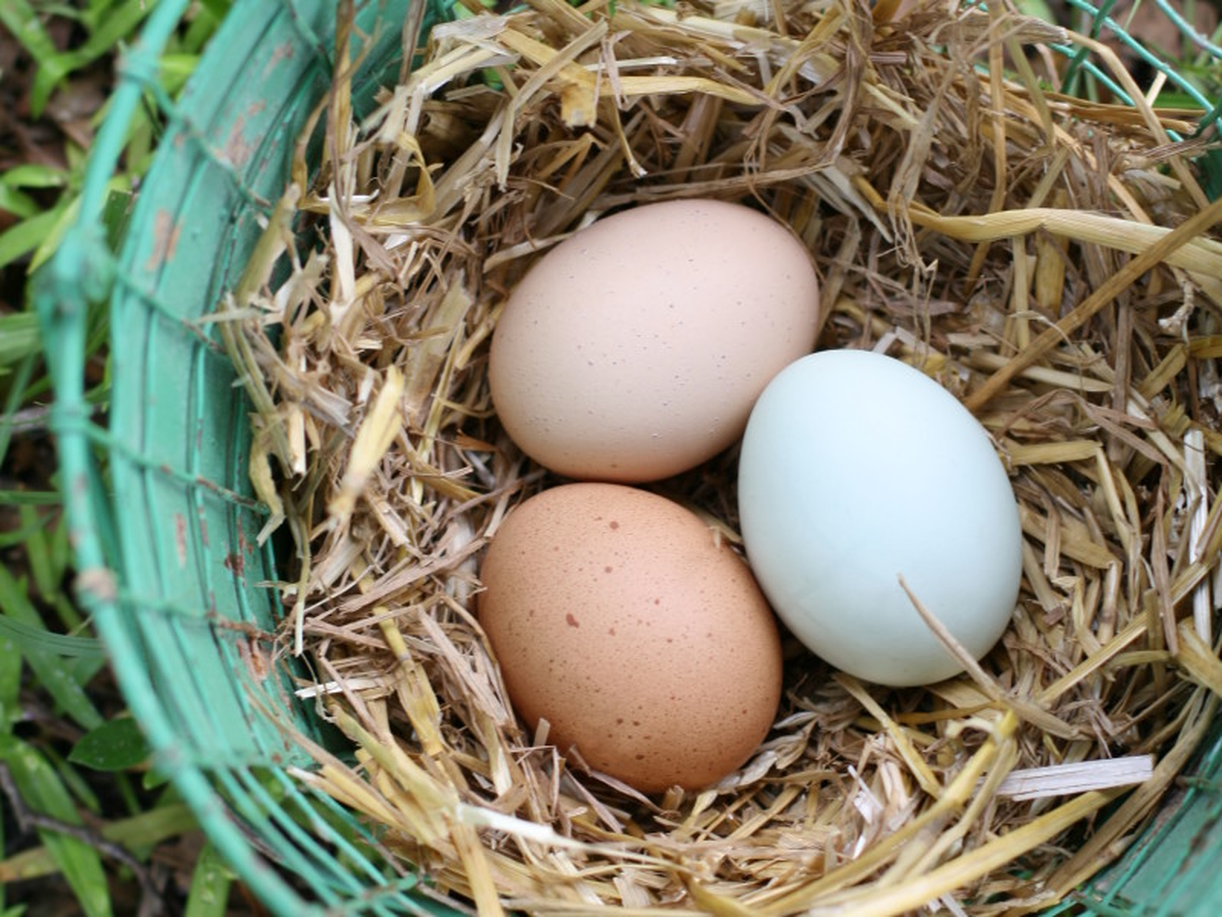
the egg at pixel (879, 515) grasp width: 4 cm.
